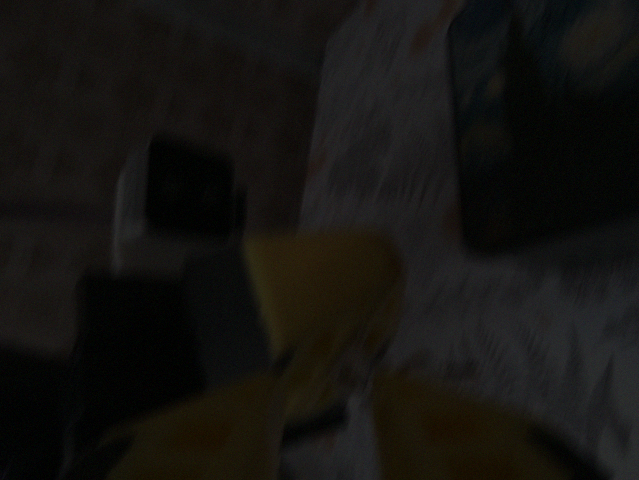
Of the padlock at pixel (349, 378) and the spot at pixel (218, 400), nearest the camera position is the spot at pixel (218, 400).
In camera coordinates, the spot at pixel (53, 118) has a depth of fifty-eight centimetres.
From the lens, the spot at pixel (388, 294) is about ten centimetres away.
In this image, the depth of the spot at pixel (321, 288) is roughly ten centimetres.
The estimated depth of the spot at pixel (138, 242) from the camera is sixteen centimetres.
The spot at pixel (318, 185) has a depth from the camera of sixty-three centimetres.
